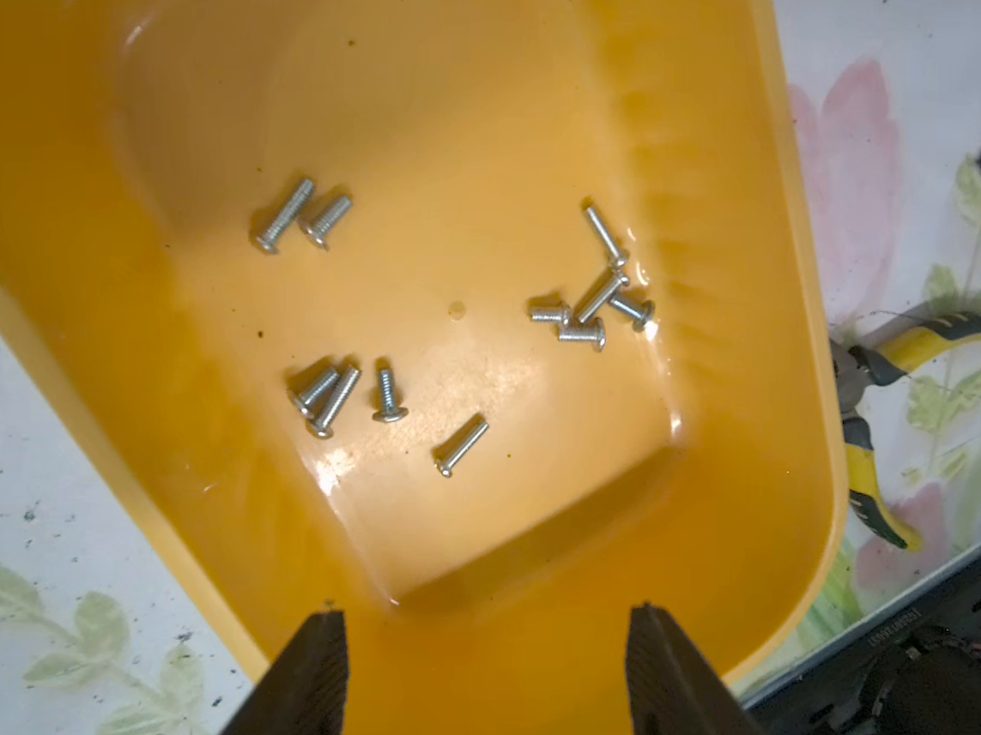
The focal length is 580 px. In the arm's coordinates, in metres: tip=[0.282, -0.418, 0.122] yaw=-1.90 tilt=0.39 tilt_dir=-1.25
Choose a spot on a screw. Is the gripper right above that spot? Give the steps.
Screw: at (271, 232)
Where the gripper would land: (390, 409)
Gap right in the picture ≈ -0.032 m
Gap up in the picture ≈ 0.056 m
Picture right, in the arm's axes = (cos(yaw), sin(yaw)) = (cos(-1.90), sin(-1.90)) = (-0.323, -0.946)
Picture up, in the arm's axes = (-sin(yaw), cos(yaw)) = (0.946, -0.323)
Move = gap right × picture right + gap up × picture up = -0.032 × (-0.323, -0.946) + 0.056 × (0.946, -0.323) = (0.063, 0.012) m
Goal = tip + move = (0.282, -0.418) + (0.063, 0.012) = (0.345, -0.406) m
Distance to move = √(0.063² + 0.012²) = 0.064 m
Lined up (within 0.02 m)? 0.064 ≥ 0.02, so no
